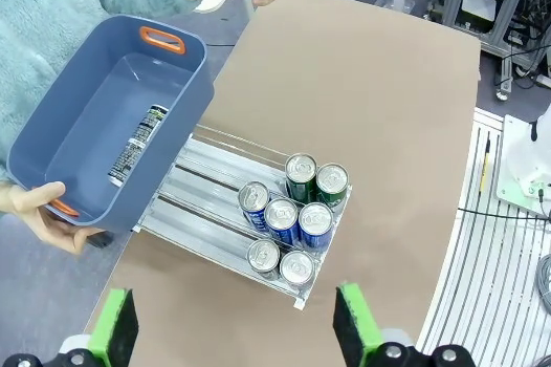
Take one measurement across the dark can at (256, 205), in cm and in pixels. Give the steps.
Physical size: about 4.1 cm
Edges: (240, 204), (266, 207)
Size in pixels = sqrt((266 - 240)^2 + (207 - 204)^2) = 26 px
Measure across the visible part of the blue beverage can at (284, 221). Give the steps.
Physical size: about 4.6 cm
Edges: (266, 223), (297, 221)
Size in pixels = sqrt((297 - 266)^2 + (223 - 221)^2) = 31 px
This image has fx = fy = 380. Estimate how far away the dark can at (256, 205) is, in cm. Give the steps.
Depth = focal length * physical size / size in pixels = 380 * 4.1 / 26 = 59.9 cm
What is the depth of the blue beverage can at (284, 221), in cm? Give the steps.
Depth = focal length * physical size / size in pixels = 380 * 4.6 / 31 = 56.4 cm
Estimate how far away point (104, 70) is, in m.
0.572
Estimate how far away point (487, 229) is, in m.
0.743
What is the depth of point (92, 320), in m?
0.695
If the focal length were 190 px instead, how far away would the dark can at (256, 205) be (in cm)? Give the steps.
Depth = focal length * physical size / size in pixels = 190 * 4.1 / 26 = 30.0 cm
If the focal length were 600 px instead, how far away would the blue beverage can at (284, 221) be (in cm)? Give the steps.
Depth = focal length * physical size / size in pixels = 600 * 4.6 / 31 = 89.0 cm
